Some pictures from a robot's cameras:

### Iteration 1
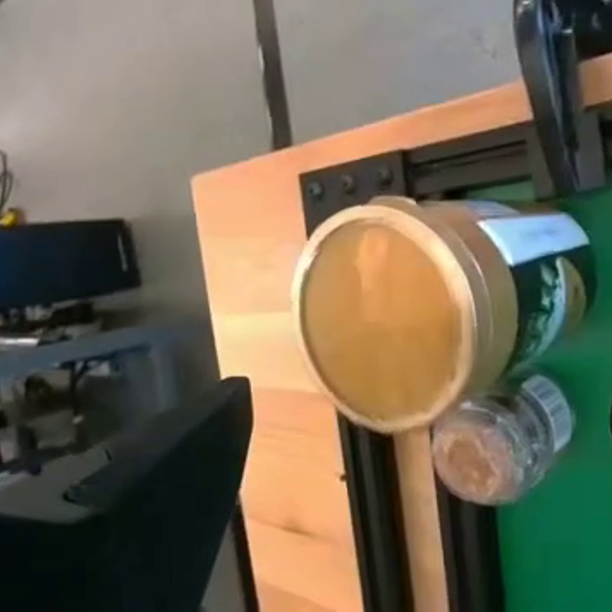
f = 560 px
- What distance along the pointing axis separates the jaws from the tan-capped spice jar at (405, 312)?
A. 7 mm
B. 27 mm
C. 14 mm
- B
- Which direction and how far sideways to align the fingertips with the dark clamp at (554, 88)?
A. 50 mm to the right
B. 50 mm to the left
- A

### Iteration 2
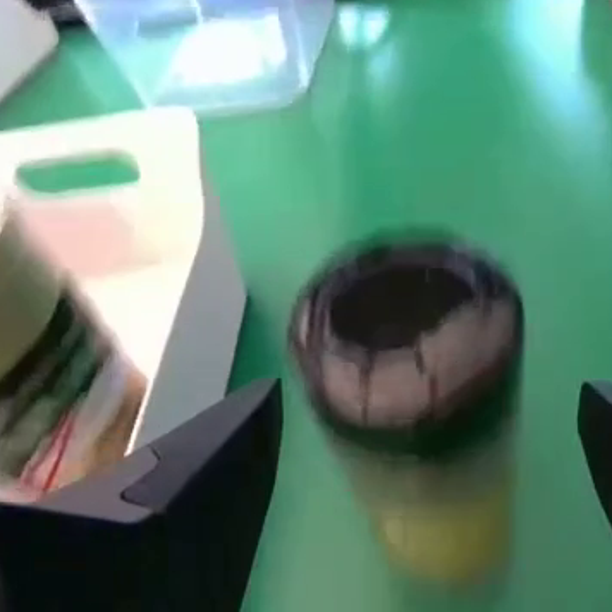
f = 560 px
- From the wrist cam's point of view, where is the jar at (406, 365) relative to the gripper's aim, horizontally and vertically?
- 3 mm to the left and 11 mm up
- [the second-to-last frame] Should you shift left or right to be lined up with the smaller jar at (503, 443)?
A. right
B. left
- A
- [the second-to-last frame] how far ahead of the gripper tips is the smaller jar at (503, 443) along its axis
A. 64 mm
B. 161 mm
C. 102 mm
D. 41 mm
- A
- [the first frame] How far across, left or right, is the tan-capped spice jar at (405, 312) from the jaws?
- 1 mm to the left
